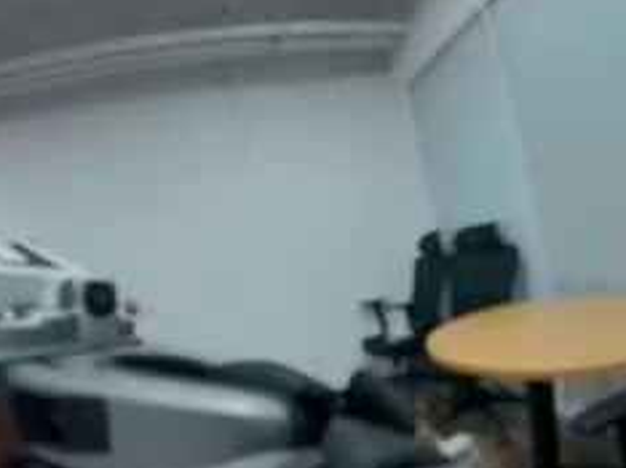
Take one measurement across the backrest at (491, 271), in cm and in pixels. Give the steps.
Physical size ≈ 39.1 cm
Edges: (450, 271), (517, 271)
Size in the image = 517 - 450 = 67 px
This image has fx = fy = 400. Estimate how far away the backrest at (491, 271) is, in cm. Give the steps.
Depth = focal length * physical size / size in the image = 400 * 39.1 / 67 = 233.4 cm
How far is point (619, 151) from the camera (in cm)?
140.1
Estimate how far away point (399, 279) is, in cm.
304.4
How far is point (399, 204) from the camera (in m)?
3.05
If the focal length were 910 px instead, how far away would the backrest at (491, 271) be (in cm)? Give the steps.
Depth = focal length * physical size / size in the image = 910 * 39.1 / 67 = 531.1 cm
